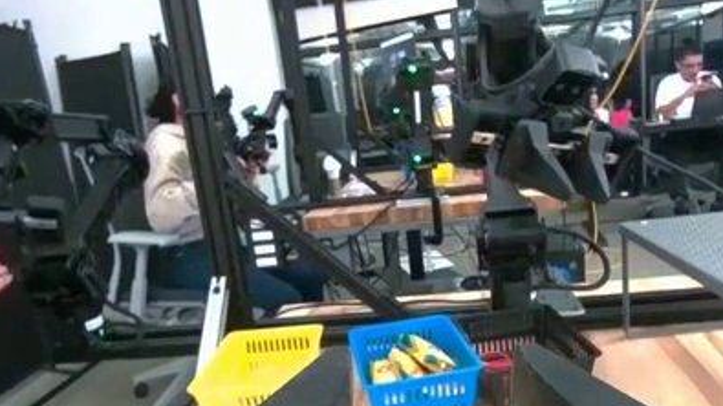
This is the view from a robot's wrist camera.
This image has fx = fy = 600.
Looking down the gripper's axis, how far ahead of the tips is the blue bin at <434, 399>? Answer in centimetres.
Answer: 37.8cm
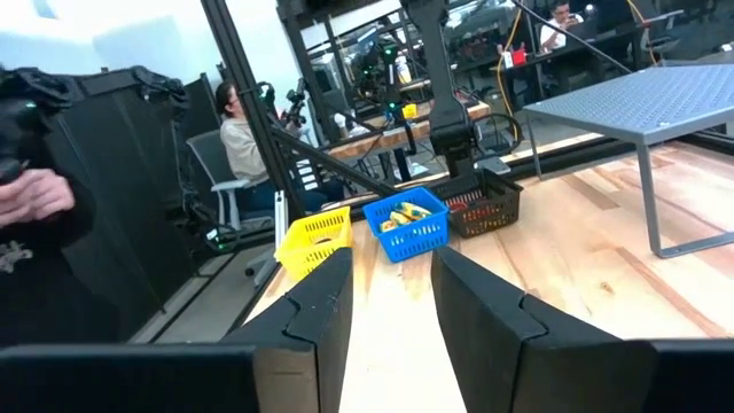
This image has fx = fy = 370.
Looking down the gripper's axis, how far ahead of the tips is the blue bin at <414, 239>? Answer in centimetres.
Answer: 39.5cm
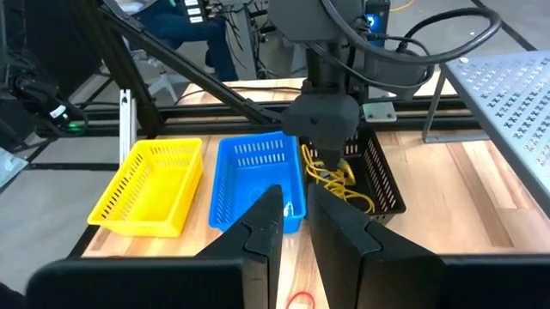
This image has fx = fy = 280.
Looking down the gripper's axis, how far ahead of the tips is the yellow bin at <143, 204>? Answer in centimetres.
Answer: 27.3cm
